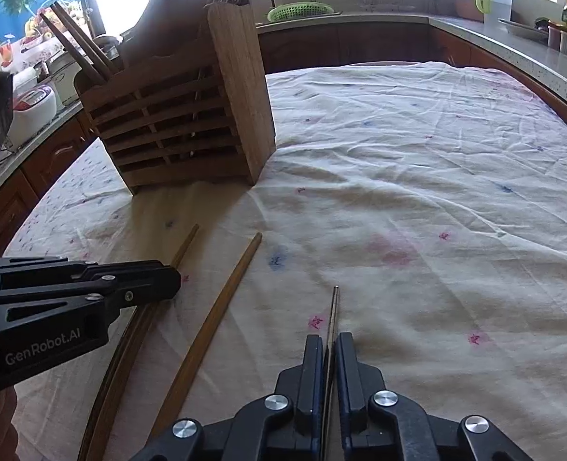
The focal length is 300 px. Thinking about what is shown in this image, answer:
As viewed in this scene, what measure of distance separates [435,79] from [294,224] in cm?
33.1

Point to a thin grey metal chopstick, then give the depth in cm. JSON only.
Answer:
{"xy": [334, 308], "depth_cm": 13.4}

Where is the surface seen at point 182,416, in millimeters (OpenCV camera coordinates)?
(-50, 82, 111)

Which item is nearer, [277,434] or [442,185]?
[277,434]

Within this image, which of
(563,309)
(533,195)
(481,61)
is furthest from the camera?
(481,61)

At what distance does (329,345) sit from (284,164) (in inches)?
6.07

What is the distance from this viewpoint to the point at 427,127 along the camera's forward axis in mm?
240

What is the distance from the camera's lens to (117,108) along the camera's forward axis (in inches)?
7.89

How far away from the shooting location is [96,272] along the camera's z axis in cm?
13.5

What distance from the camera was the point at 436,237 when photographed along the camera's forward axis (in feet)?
0.49

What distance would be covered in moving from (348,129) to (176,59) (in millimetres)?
161

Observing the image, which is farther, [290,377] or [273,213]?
[273,213]

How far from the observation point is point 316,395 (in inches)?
3.01

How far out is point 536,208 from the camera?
0.482 ft

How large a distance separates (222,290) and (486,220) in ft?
0.53

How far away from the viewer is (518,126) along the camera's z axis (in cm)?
22.6

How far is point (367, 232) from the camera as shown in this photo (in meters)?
0.16

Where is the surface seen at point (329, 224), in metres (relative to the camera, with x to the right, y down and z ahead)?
(0.027, -0.004, 0.175)
